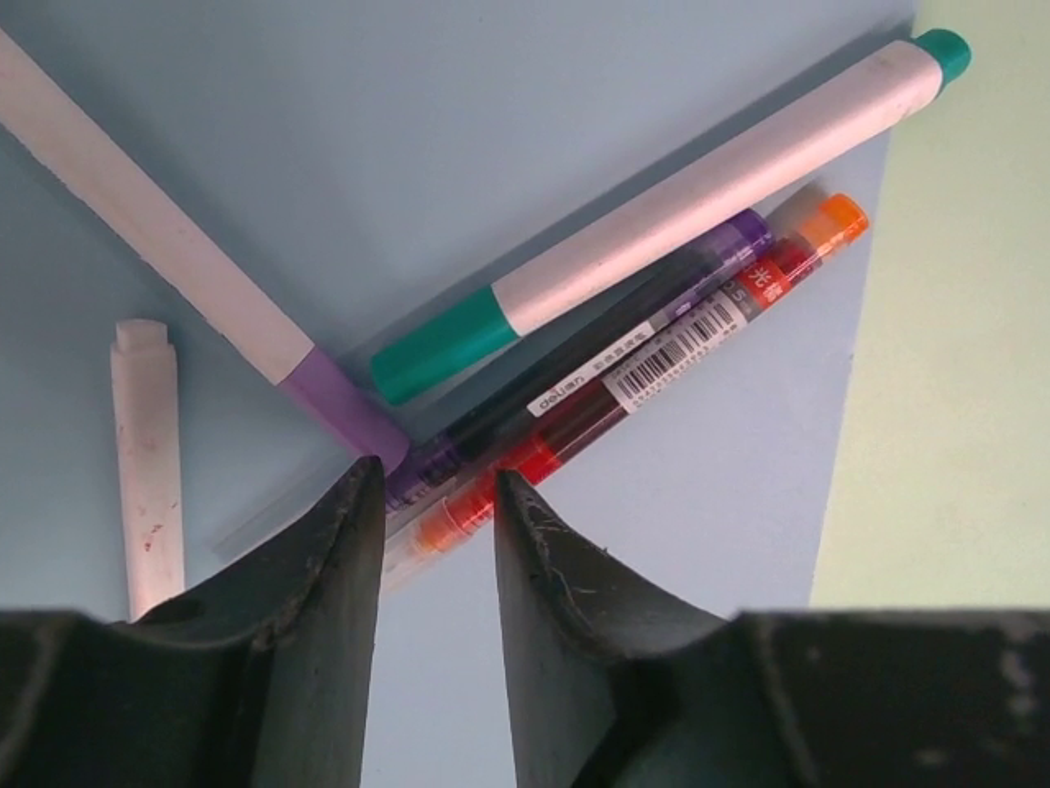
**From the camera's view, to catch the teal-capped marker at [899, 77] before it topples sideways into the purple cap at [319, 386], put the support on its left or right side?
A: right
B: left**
B

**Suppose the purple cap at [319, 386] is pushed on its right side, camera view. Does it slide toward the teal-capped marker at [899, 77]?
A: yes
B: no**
B

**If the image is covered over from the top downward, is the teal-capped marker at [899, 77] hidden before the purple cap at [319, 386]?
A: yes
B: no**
A

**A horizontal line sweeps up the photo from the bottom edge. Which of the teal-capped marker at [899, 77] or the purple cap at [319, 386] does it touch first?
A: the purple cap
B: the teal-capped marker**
A

